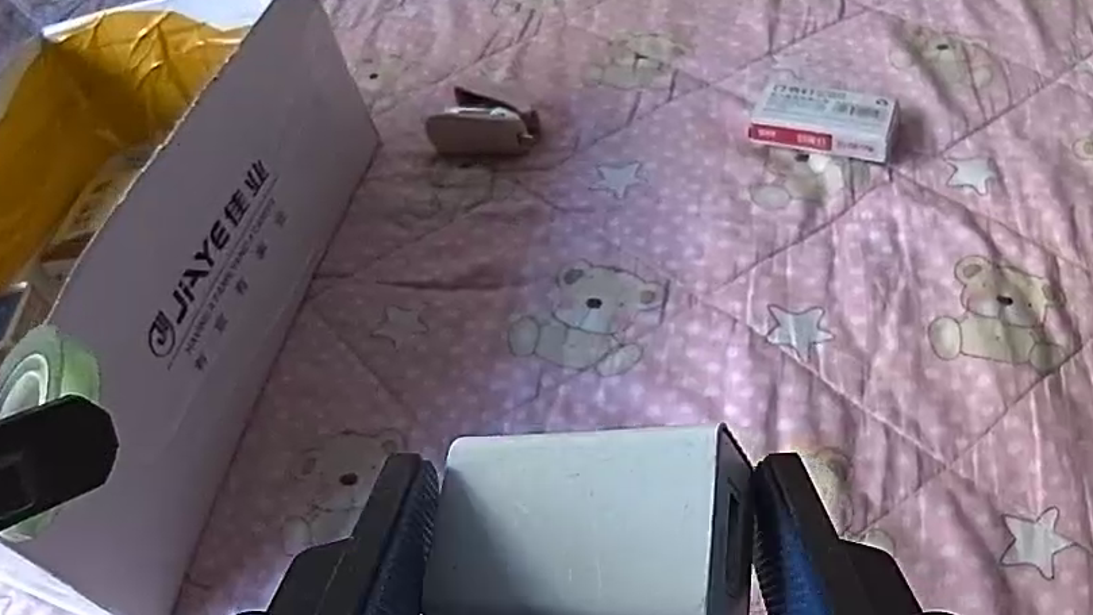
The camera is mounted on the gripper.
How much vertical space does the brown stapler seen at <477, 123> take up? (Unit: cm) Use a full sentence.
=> As it sits, the brown stapler seen at <477, 123> is 1.9cm tall.
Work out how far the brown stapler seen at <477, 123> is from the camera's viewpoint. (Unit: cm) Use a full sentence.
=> The camera is separated from the brown stapler seen at <477, 123> by 43.9cm.
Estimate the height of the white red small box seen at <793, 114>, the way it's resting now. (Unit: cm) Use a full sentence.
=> In this pose, the height of the white red small box seen at <793, 114> is 1.7cm.
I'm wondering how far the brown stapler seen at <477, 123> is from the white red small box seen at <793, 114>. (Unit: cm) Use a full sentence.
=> The real-world distance between the white red small box seen at <793, 114> and the brown stapler seen at <477, 123> is approximately 16.5cm.
